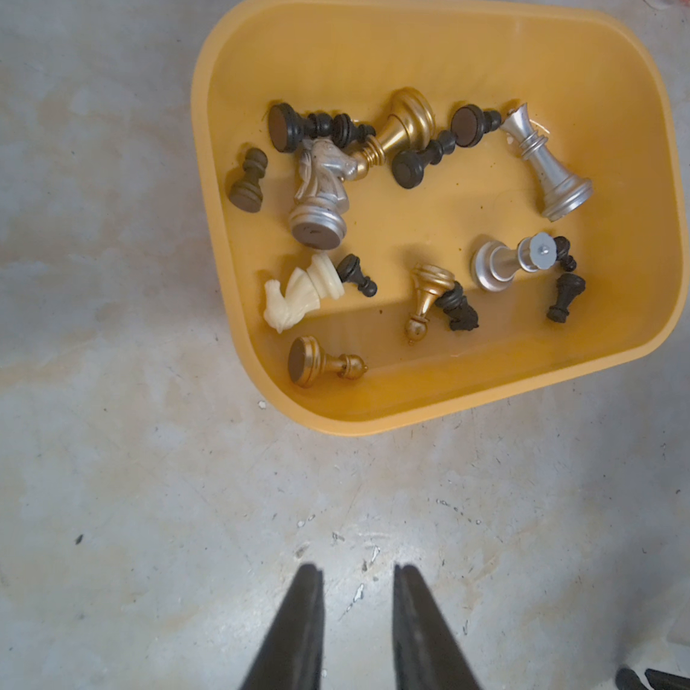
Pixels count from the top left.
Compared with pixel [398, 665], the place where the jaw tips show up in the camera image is higher.
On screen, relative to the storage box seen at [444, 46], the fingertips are lower.
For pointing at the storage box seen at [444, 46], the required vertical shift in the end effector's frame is up.
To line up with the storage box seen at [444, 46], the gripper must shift right.
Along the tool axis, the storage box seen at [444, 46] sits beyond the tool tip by 17.0 cm.
